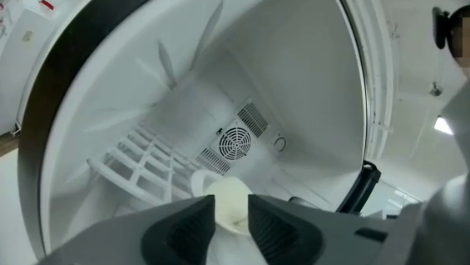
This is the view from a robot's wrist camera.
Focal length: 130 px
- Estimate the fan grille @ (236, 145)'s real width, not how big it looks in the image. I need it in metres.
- approximately 0.081 m
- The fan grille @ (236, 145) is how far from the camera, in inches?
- approximately 11.4 in
